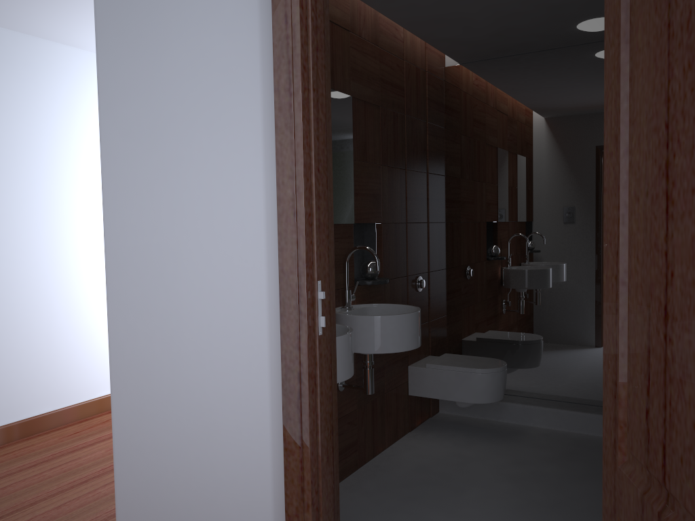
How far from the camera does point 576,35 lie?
3.44 m

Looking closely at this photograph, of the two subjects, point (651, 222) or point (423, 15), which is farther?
point (423, 15)

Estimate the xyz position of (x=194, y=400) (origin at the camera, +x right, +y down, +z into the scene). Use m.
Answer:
(-0.45, 0.41, 1.76)

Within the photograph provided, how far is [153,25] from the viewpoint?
1.75 m

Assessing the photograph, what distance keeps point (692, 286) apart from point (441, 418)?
3.29m

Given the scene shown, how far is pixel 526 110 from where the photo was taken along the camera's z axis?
3.79 m

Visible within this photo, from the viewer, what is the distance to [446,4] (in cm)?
292

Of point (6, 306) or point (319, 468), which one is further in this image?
point (6, 306)

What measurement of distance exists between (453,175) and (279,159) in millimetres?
2736

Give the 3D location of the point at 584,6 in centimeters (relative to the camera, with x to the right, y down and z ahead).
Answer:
(117, -126, 298)

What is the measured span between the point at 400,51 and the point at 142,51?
2017 mm

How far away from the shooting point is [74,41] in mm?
3851

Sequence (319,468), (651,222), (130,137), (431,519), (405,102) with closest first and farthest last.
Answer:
(651,222)
(319,468)
(130,137)
(431,519)
(405,102)

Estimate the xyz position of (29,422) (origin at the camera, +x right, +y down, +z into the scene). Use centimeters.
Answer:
(-196, 100, 371)

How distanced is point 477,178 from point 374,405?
1668mm

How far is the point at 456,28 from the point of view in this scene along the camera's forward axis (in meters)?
3.27

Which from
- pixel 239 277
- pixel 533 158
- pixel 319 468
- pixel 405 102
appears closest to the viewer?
pixel 319 468

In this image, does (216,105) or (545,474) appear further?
(545,474)

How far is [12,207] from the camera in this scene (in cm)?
362

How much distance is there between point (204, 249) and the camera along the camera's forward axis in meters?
1.70

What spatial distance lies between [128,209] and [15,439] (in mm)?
2539

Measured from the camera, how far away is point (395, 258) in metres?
3.46

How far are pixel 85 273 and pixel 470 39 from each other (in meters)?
2.89
